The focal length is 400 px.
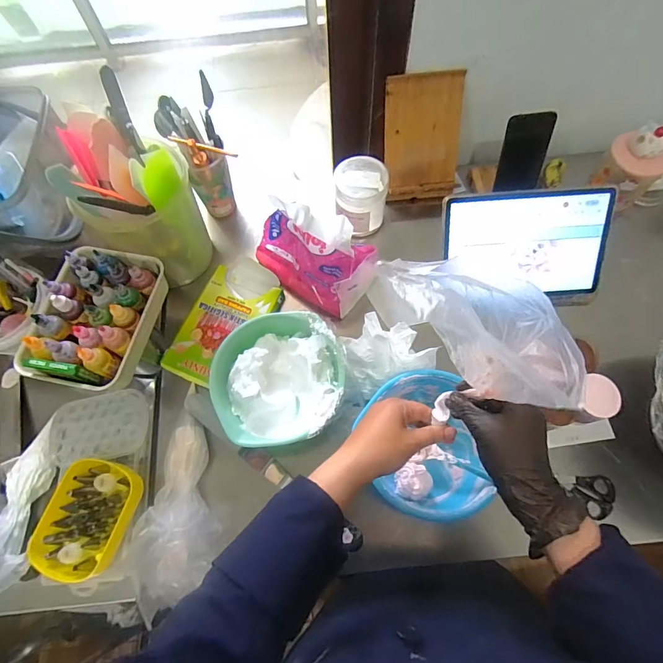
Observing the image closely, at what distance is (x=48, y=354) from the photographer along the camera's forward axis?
520mm

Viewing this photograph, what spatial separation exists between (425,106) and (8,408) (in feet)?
2.629

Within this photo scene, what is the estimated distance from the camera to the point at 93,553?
51.0 cm

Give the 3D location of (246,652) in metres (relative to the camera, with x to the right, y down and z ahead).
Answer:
(-0.063, 0.238, 0.297)

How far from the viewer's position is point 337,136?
2.637 feet

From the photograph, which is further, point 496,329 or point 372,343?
point 372,343

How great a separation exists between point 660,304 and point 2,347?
100.4cm

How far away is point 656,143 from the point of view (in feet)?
1.944

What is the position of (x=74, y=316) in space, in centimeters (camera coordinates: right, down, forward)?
(-34.0, -1.9, 53.0)

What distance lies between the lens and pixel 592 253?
612 mm

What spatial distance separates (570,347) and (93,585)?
613 mm

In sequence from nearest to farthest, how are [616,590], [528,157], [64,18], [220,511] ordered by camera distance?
[616,590] < [220,511] < [528,157] < [64,18]

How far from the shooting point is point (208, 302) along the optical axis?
656 millimetres

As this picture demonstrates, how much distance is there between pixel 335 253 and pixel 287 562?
1.337 ft

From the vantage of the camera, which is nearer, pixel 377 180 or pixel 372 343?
pixel 372 343

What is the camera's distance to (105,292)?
0.539m

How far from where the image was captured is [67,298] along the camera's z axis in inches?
20.53

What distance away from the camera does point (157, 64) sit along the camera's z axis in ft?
5.860

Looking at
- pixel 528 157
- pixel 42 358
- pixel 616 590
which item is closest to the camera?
pixel 616 590

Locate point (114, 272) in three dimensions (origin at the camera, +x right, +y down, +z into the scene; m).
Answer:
(-0.288, -0.078, 0.532)

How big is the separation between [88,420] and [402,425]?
1.478 feet

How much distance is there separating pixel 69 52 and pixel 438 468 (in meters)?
2.227

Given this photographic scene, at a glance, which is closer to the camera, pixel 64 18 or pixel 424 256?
pixel 424 256
